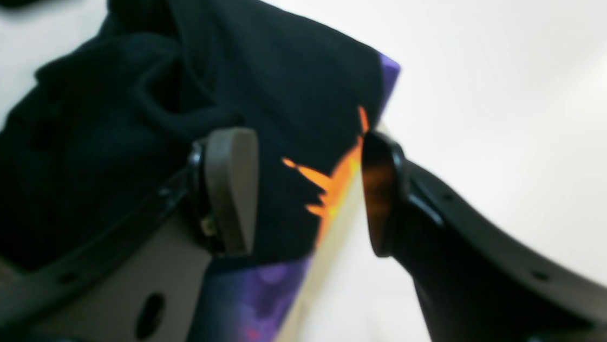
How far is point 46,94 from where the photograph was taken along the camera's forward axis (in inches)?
6.96

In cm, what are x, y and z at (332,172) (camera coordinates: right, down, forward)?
(1.6, 0.1, 16.5)

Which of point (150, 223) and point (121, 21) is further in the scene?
point (121, 21)

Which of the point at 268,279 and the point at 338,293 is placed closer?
the point at 268,279

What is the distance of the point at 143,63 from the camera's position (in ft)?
0.556

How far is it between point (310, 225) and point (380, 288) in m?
0.078

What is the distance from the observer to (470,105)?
244mm

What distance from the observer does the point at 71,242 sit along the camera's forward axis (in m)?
0.159

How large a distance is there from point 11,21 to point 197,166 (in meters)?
0.269

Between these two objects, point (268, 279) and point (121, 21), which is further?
point (121, 21)

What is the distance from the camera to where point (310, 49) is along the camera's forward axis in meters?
0.181

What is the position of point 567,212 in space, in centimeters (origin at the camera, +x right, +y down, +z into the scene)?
(20.4, 3.2, 22.4)

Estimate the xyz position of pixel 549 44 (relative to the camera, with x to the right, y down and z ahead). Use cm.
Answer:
(22.9, -11.8, 27.1)

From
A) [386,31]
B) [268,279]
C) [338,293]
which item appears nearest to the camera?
[268,279]

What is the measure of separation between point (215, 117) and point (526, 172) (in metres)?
0.236

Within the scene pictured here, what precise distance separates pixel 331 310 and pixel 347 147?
0.106 metres

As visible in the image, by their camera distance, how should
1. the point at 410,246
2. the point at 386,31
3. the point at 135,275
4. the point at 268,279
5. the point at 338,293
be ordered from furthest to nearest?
the point at 386,31, the point at 338,293, the point at 268,279, the point at 410,246, the point at 135,275

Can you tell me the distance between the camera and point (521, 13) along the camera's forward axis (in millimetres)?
279

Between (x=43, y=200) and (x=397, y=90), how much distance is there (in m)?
0.248

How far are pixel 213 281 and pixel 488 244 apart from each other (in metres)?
0.116

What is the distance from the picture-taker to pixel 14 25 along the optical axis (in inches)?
9.06

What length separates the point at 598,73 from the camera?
267mm

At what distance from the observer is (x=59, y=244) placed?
0.530 feet
